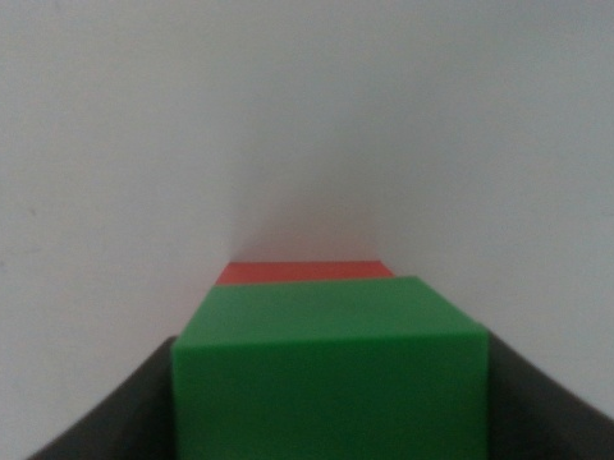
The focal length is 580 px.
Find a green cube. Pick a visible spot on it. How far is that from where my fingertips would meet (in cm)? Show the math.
Where the fingertips would meet: at (332, 381), depth ≈ 11.9 cm
Green cube: at (331, 368), depth ≈ 10.1 cm
Ahead = object depth - fingertip depth = 10.1 - 11.9 = -1.8 cm
Right of the fingertips ≈ -0.1 cm
Down from the fingertips ≈ -0.7 cm
Straight-line distance = √(ahead² + right² + down²) = √((-1.8)² + (-0.1)² + (-0.7)²) = 1.9 cm
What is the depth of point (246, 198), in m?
0.18
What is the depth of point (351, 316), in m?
0.12
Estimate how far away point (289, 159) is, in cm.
18.5
